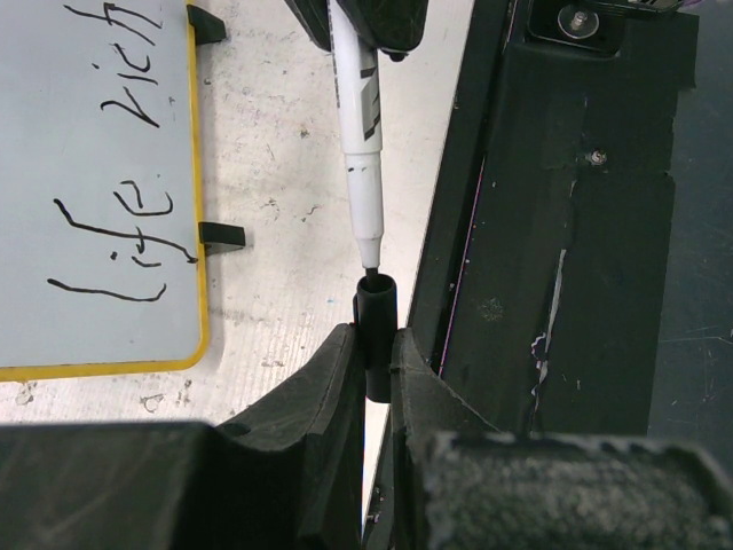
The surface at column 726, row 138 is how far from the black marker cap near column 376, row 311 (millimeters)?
Roughly 344 mm in a straight line.

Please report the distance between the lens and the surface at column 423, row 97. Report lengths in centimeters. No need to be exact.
Looks like 36 cm.

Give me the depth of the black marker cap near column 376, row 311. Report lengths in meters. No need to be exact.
Depth: 0.13 m.

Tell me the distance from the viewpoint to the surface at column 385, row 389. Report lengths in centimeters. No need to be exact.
14 cm.

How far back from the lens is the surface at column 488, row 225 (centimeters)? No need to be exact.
Somewhere near 33 cm.

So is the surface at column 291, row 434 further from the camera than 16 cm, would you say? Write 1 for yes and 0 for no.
0

